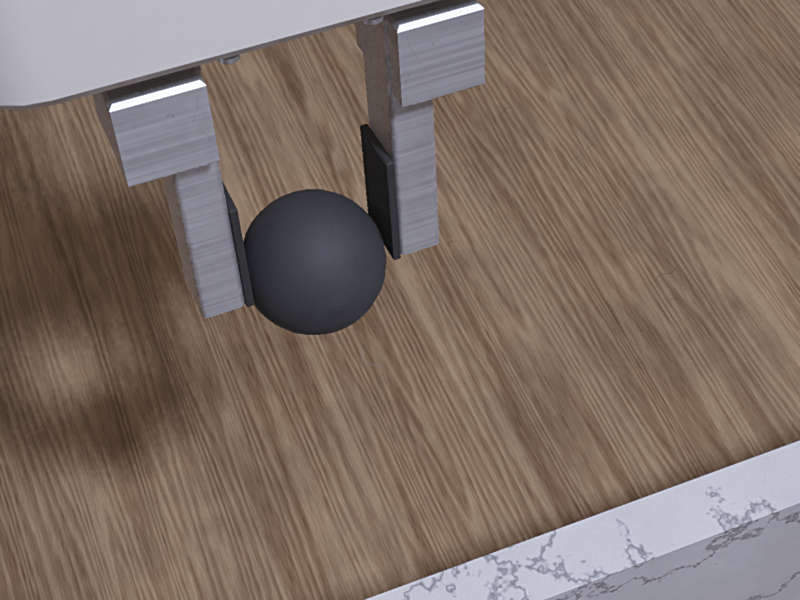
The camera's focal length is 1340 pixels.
(1) Give the depth of the ball at x=314, y=261 relative to the camera. Use a full sentence.
Solution: The distance from the camera to the ball at x=314, y=261 comes out to 34.6 centimetres.
(2) What's the depth of point x=753, y=111 in this frame? Tell me briefly.
Solution: Along the camera's viewing axis, point x=753, y=111 is 78.5 centimetres out.
(3) distance camera point x=648, y=69
Tell me briefly.
Solution: From the lens, point x=648, y=69 is about 80.3 centimetres away.
(4) Identify the one closer to the camera: point x=274, y=17 or point x=85, y=547. Use a full sentence.
Solution: In the comparison between point x=274, y=17 and point x=85, y=547, the closer to the camera is point x=274, y=17.
